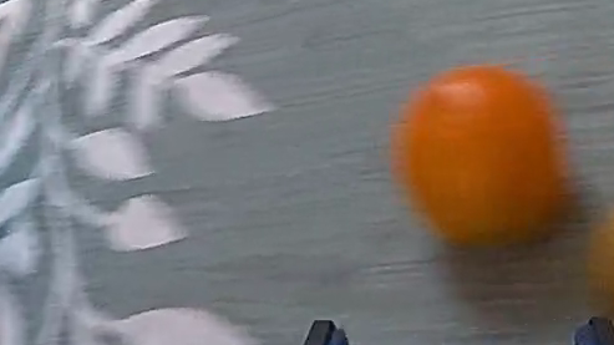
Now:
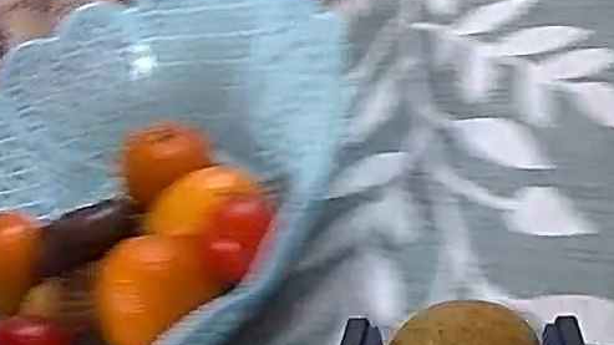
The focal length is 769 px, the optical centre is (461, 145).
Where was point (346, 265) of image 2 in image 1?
out of view
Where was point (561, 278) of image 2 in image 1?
[154, 292]
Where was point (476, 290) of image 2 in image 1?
[78, 317]
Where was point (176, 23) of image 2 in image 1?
out of view
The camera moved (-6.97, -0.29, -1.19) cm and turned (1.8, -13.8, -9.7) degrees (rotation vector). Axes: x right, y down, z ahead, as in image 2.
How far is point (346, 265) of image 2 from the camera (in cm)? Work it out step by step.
In image 1: out of view, so can't triangulate
Depth by eye ~ 25.1 cm
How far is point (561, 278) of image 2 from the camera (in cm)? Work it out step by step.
In image 1: (154, 292)
Lens distortion: too large to triangulate
Depth by eye ~ 21.9 cm
